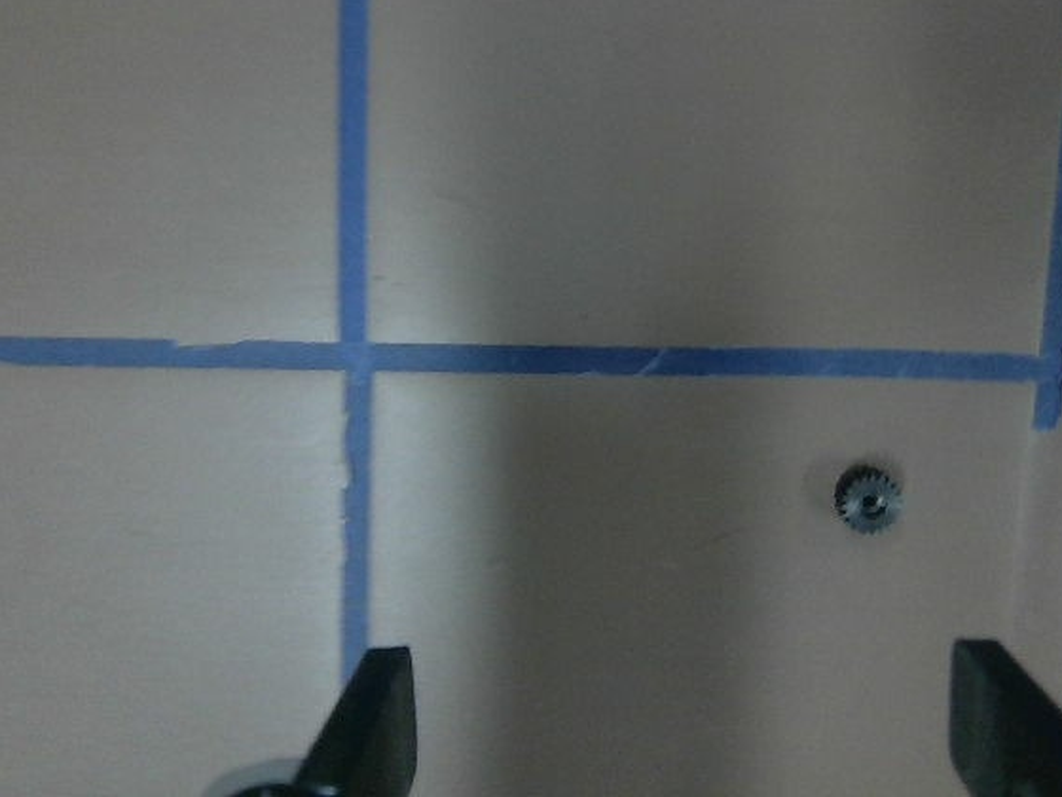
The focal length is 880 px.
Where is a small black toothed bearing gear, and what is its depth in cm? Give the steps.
Location: (865, 492)
Edge pixels: (843, 474), (891, 523)
Span in pixels = √((891 - 843)² + (523 - 474)²) = 69 px
True span ≈ 2.4 cm
Distance from the camera = focal length × true span / span in pixels = 880 × 2.4 / 69 = 30.6 cm
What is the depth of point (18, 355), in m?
0.307
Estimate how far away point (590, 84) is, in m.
0.294
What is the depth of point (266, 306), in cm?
30.4
